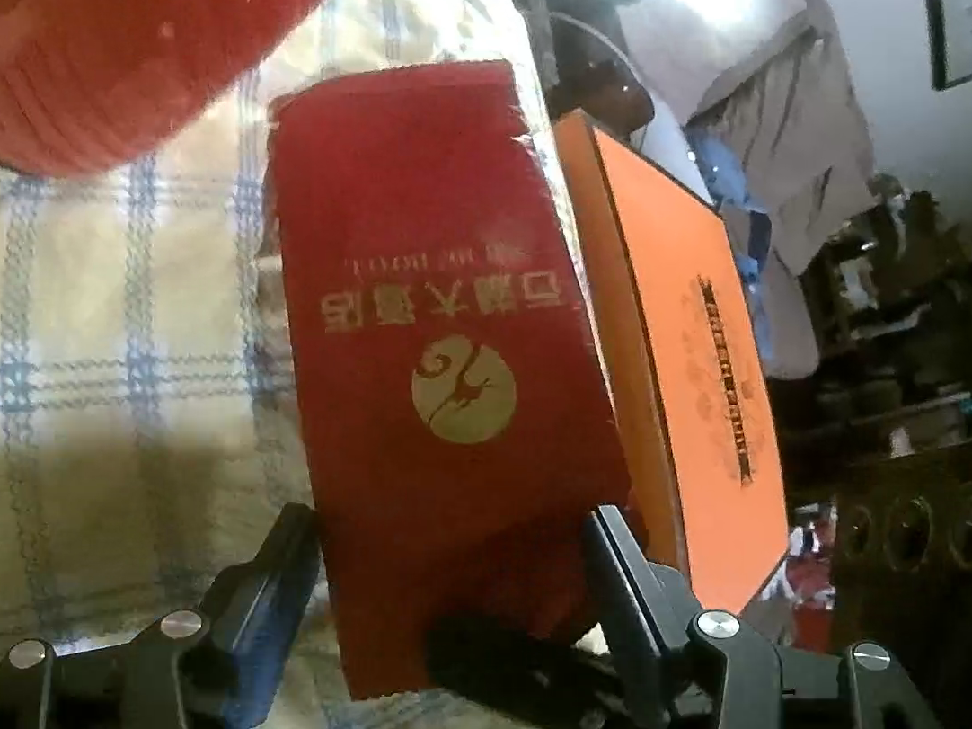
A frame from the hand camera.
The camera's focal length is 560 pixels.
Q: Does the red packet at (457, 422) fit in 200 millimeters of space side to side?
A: Yes.
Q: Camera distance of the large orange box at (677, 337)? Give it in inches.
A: 10.6
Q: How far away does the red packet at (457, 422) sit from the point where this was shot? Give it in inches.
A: 4.8
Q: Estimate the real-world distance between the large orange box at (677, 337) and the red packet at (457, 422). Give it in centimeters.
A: 19.0
